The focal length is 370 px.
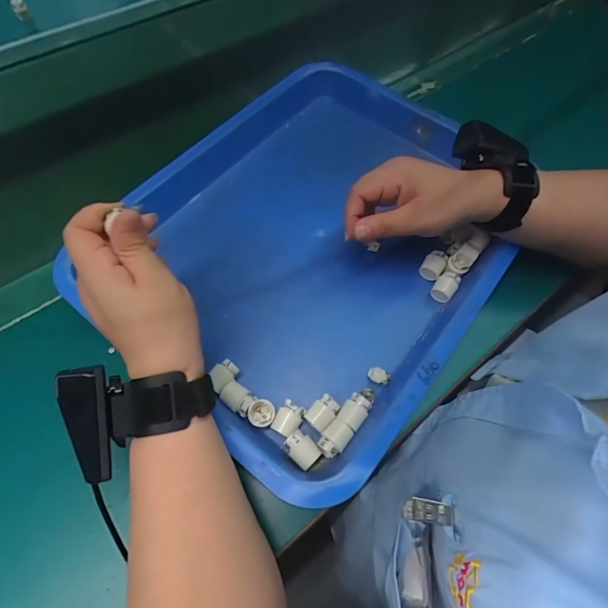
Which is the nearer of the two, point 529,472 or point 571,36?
point 529,472

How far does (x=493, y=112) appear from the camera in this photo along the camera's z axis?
0.71m

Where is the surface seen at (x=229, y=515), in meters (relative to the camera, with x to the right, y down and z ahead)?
(-0.047, 0.133, 0.230)

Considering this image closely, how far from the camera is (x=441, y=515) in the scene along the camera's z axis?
0.22 metres

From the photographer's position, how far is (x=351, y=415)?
0.30 metres

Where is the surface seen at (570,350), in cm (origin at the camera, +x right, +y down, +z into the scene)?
(18.6, 3.3, 25.8)

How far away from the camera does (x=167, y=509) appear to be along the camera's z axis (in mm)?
212

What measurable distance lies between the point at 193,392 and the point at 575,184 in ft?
1.20

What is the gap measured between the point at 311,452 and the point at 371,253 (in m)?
0.20

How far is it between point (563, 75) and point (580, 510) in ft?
2.95

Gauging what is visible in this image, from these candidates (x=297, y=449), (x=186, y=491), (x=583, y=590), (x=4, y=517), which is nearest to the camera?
(x=583, y=590)

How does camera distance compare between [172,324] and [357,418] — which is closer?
[172,324]

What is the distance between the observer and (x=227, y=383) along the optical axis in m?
0.31

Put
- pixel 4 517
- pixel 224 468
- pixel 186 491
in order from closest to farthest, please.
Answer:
pixel 186 491 < pixel 224 468 < pixel 4 517

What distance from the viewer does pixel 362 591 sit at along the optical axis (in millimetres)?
367

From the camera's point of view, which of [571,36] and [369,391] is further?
[571,36]

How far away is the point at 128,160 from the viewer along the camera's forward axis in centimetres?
62.6

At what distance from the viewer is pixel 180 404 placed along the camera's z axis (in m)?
0.22

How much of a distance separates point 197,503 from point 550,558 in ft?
0.59

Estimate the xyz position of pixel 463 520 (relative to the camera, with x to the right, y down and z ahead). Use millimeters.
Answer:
(90, 122, 207)

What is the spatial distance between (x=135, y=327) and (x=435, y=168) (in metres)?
0.26

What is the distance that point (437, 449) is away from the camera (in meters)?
0.26

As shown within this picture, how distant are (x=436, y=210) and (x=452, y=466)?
197mm
